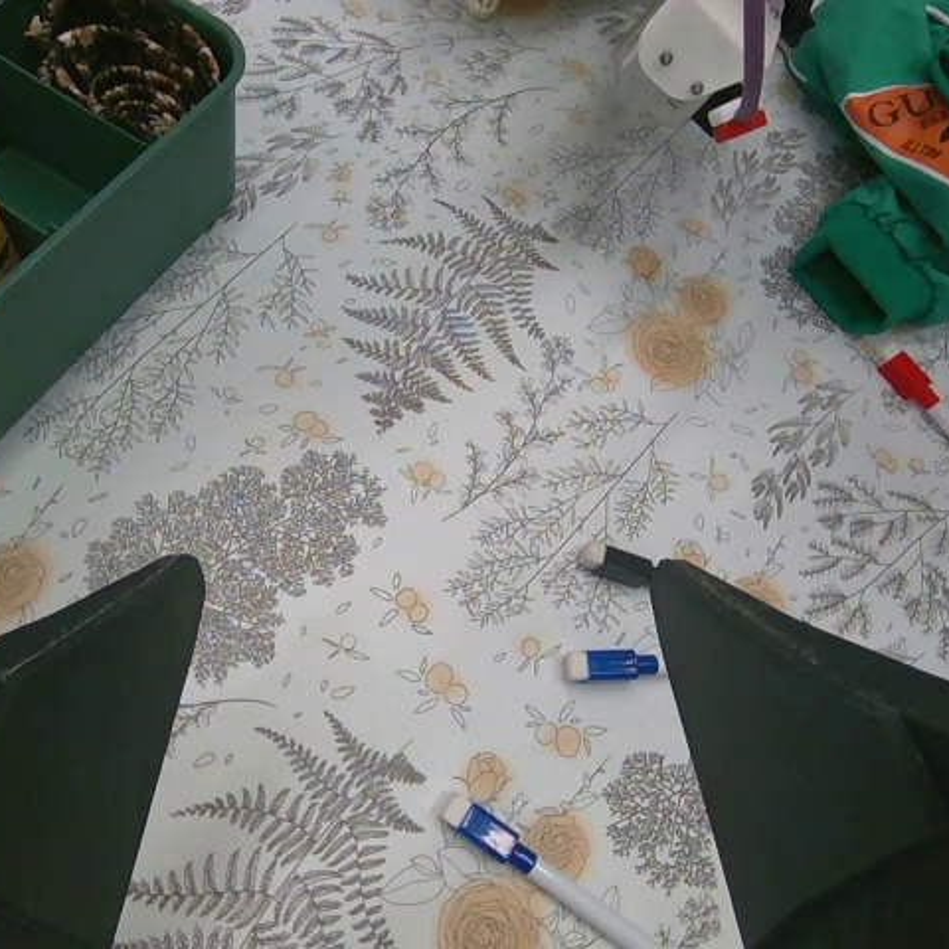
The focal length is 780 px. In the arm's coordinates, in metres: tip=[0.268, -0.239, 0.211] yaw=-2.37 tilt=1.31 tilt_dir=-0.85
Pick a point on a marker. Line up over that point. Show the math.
Marker: pixel (469, 819)
Spot straight below the gripper: (349, 712)
Gap right in the picture: about 0.048 m
Gap up in the picture: about -0.041 m
Picture right, in the arm's axes = (cos(yaw), sin(yaw)) = (cos(-2.37), sin(-2.37)) = (-0.717, -0.697)
Picture up, in the arm's axes = (-sin(yaw), cos(yaw)) = (0.697, -0.717)
Move = gap right * picture right + gap up * picture up = 0.048 * (-0.717, -0.697) + (-0.041) * (0.697, -0.717) = (-0.063, -0.004) m
New position = tip + move = (0.268, -0.239) + (-0.063, -0.004) = (0.205, -0.243) m
Length of the move = sqrt((-0.063)^2 + (-0.004)^2) = 0.063 m
Already lined up (within 0.02 m)? 0.063 >= 0.02, so no
